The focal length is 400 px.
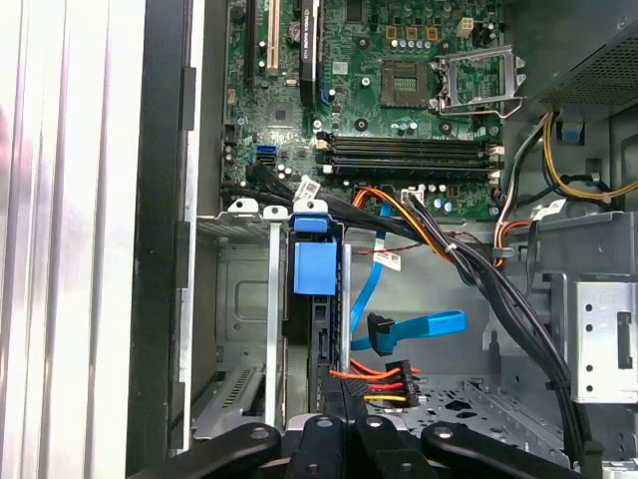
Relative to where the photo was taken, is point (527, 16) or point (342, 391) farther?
point (527, 16)

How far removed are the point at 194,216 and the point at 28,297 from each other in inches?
10.48

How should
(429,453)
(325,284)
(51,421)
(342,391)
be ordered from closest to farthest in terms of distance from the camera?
(429,453) < (342,391) < (325,284) < (51,421)

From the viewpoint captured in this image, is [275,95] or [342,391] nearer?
[342,391]

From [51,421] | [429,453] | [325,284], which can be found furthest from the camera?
[51,421]

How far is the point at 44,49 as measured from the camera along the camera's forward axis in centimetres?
36.5

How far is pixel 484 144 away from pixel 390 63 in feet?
0.358

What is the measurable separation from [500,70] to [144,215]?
323mm

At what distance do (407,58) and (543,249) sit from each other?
20.1 cm

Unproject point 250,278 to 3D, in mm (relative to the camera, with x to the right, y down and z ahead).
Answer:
(-59, 31, 354)

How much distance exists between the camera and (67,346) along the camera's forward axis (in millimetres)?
352

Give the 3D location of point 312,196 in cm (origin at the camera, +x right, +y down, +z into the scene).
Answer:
(-0.3, -3.3, 27.2)

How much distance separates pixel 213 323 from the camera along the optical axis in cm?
33.4

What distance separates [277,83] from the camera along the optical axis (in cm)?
34.7

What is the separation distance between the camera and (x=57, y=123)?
1.187ft

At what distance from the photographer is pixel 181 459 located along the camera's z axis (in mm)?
96

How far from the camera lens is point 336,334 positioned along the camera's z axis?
21.0 centimetres

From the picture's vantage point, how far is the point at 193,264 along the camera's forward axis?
19.0 cm

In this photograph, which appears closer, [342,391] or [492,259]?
[342,391]

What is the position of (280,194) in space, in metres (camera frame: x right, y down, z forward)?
(-0.026, -0.036, 0.287)

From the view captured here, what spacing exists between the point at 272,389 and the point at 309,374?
0.066ft

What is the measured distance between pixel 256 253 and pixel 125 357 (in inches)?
5.93

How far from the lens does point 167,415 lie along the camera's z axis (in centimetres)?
18.0
